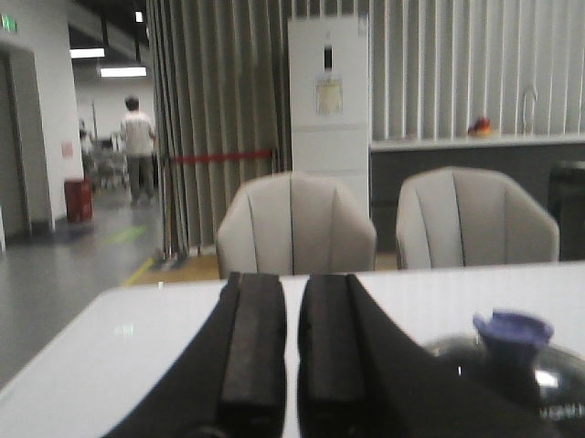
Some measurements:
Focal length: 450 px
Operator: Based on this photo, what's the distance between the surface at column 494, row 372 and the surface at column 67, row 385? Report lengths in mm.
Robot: around 471 millimetres
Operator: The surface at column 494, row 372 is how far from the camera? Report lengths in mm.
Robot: around 362 millimetres
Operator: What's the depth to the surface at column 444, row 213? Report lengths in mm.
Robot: around 1378 millimetres
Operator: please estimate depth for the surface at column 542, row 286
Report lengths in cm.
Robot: around 82.2 centimetres
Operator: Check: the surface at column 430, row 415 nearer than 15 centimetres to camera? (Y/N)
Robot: Y
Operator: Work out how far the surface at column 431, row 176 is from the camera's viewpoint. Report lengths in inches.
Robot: around 55.5 inches
